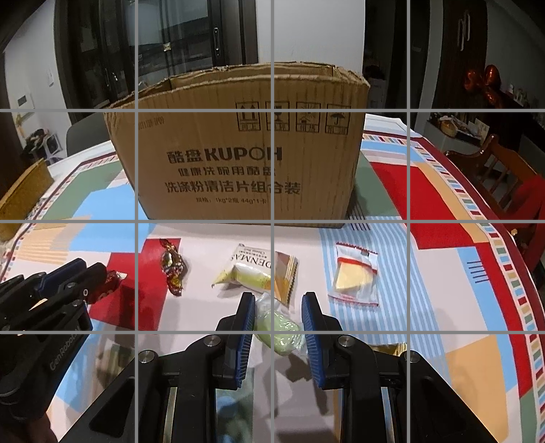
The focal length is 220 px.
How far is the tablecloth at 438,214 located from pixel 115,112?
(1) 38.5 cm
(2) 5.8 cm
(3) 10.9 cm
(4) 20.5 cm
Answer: 1
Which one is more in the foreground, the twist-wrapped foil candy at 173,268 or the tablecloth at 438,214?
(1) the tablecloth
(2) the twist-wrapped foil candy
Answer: 2
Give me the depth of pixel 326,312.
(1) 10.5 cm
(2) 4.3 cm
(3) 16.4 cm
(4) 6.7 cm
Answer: 3
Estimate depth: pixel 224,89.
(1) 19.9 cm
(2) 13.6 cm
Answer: 2
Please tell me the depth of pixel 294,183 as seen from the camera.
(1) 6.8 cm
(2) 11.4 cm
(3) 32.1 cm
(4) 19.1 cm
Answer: 4
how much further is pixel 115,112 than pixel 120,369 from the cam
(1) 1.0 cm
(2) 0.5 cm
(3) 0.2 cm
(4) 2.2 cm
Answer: 4
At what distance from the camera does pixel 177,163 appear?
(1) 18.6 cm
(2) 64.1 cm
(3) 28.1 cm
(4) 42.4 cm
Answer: 1
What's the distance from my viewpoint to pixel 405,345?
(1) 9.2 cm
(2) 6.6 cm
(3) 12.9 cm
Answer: 3
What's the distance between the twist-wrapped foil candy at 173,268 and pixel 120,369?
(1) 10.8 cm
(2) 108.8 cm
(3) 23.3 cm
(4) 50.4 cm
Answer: 1
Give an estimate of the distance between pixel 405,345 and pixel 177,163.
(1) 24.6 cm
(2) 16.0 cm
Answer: 1
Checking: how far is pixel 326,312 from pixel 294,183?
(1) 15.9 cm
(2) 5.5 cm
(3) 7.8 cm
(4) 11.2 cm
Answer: 4
